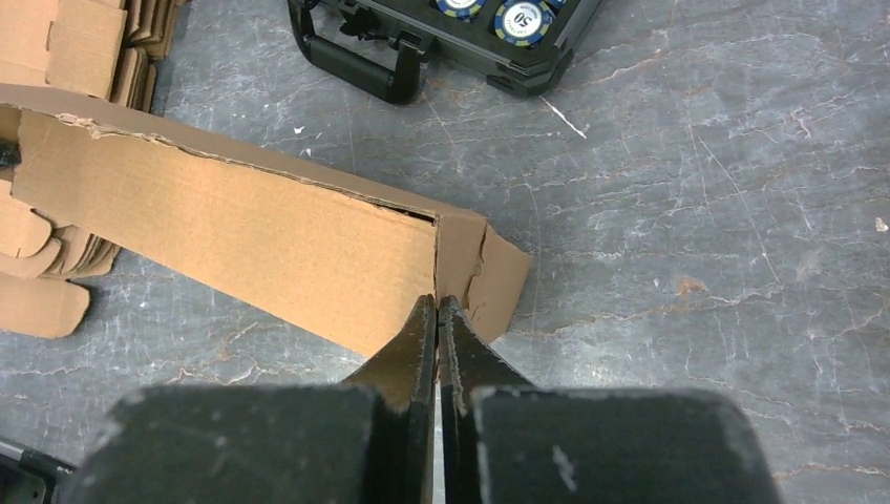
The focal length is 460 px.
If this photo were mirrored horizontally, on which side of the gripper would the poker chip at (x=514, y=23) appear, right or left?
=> left
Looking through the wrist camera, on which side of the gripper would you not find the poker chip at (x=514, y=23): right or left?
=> left
